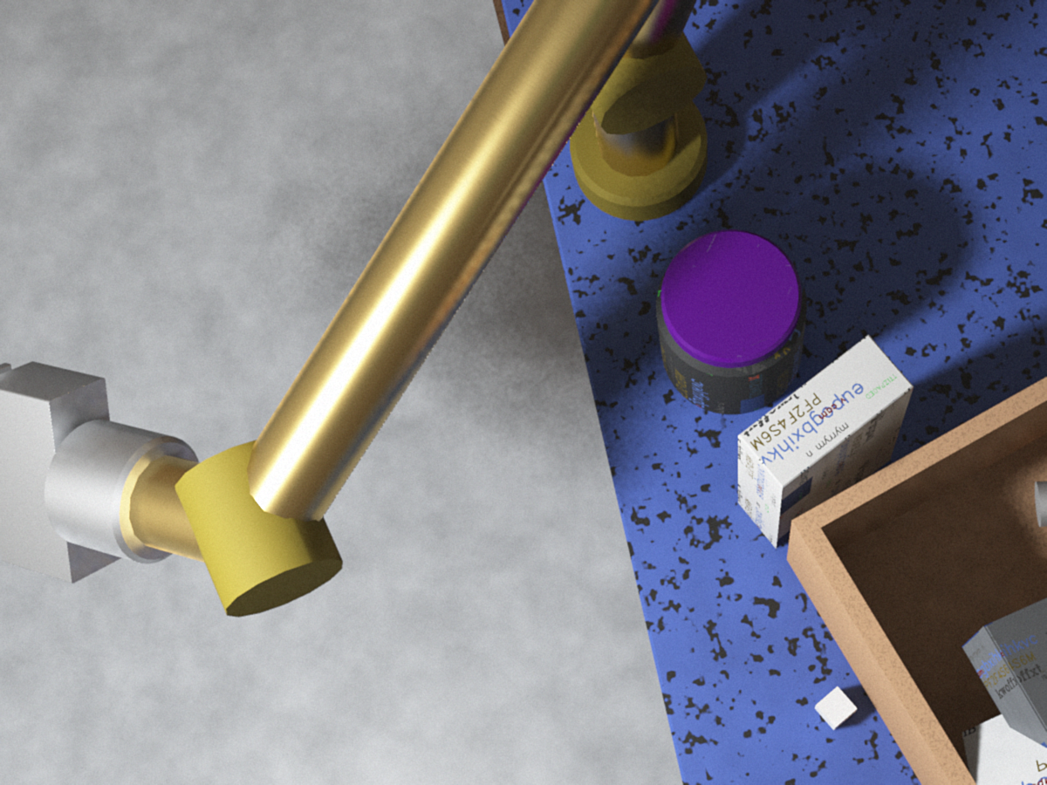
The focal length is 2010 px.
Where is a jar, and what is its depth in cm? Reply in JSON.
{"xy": [731, 321], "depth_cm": 115.7}
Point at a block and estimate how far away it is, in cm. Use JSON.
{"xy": [835, 708], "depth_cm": 118.9}
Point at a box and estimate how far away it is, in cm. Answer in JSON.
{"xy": [821, 439], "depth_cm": 107.3}
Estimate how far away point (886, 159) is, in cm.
129.3
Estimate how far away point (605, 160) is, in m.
1.273
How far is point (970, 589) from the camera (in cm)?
121.3
